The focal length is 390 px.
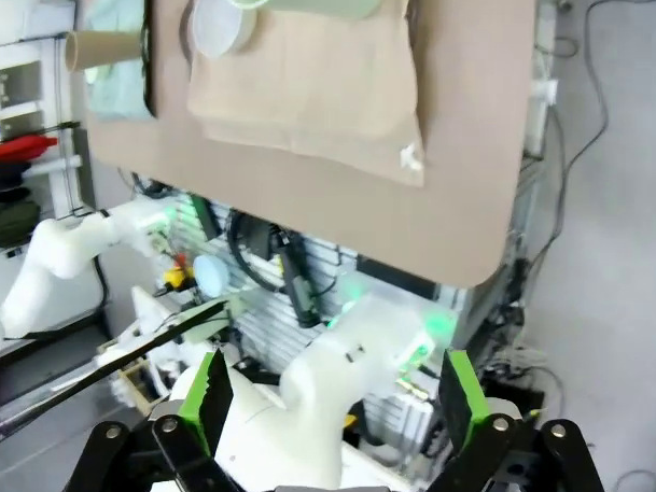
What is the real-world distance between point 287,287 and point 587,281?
993mm

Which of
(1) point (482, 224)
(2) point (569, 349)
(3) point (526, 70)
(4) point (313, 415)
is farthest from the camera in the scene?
(2) point (569, 349)

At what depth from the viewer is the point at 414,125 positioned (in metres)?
0.38

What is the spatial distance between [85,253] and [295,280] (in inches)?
23.07

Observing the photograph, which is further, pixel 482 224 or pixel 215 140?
pixel 215 140

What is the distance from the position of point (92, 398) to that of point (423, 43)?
15.378ft

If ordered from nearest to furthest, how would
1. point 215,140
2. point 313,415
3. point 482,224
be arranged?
point 482,224
point 313,415
point 215,140

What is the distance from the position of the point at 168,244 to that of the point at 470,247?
914mm

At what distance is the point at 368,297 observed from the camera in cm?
67.8

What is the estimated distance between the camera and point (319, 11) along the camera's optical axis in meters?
0.34

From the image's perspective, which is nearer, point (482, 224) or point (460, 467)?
point (460, 467)

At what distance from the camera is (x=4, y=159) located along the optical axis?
285.1cm

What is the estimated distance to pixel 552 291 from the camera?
3.894ft

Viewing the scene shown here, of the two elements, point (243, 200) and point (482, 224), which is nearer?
point (482, 224)

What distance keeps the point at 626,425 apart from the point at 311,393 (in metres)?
1.42

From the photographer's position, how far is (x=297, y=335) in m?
0.89

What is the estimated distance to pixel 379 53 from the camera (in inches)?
15.32

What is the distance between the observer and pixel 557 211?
1108mm

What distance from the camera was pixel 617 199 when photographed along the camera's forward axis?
965mm

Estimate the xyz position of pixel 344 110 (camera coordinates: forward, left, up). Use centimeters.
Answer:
(43.8, -1.9, 15.9)

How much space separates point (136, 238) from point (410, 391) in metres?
0.86

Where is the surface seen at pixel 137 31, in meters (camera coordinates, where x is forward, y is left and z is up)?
(0.664, 0.398, 0.451)

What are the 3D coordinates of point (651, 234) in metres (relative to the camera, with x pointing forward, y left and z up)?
(0.916, -1.002, 0.046)
